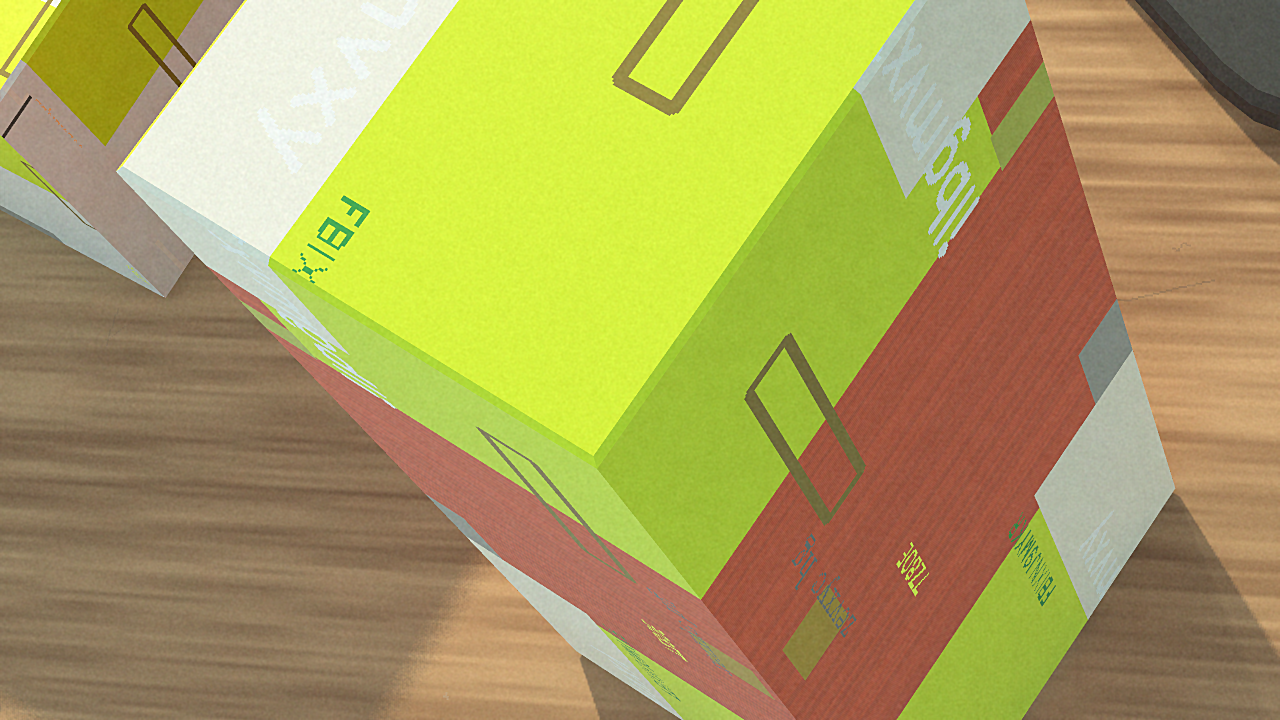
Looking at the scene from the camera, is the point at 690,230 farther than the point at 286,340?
No

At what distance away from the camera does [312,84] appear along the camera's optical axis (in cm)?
33.6

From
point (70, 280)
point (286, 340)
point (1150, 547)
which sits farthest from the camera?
point (70, 280)

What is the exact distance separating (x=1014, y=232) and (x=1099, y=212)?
0.137 meters

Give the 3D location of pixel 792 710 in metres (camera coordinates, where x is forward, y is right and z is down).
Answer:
(0.392, 0.019, 0.044)

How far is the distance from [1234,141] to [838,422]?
17.1 centimetres

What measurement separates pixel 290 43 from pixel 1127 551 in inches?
7.61

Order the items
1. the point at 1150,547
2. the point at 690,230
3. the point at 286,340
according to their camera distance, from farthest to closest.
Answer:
the point at 1150,547
the point at 286,340
the point at 690,230

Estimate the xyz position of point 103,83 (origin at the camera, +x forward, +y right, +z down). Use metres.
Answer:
(0.504, -0.087, -0.045)

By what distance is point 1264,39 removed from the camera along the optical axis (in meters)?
0.500

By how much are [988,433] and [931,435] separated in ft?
0.063

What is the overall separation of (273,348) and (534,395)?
9.03 inches

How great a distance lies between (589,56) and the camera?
32.8 centimetres

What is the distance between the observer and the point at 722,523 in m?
0.344

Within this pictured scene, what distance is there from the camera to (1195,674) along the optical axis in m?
0.475

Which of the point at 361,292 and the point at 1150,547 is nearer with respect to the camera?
the point at 361,292

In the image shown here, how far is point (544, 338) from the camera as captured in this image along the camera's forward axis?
31.7 centimetres

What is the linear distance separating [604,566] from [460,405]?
5.3 cm

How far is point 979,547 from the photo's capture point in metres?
0.421

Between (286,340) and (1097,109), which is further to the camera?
(1097,109)

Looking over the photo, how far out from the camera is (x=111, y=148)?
51.4 cm

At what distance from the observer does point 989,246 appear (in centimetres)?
37.0

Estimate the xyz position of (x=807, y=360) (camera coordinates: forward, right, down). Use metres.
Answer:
(0.341, 0.018, 0.000)
